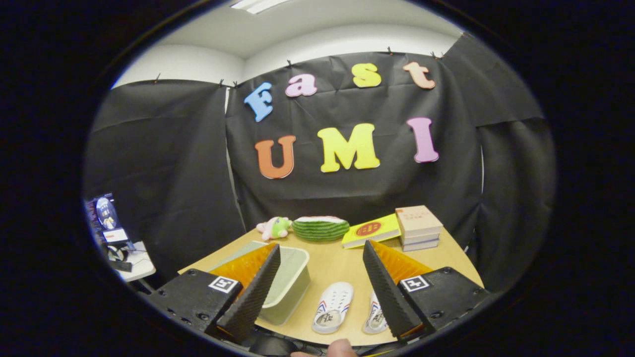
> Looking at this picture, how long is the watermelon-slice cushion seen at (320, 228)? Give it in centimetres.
Looks like 28.0 cm.
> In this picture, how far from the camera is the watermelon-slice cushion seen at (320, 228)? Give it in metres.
It's about 0.713 m away.
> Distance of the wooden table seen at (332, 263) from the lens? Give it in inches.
That's 22.0 in.
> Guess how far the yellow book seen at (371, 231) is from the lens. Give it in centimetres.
Somewhere near 66.4 cm.
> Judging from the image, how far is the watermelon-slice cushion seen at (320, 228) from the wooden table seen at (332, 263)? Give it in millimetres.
approx 203 mm
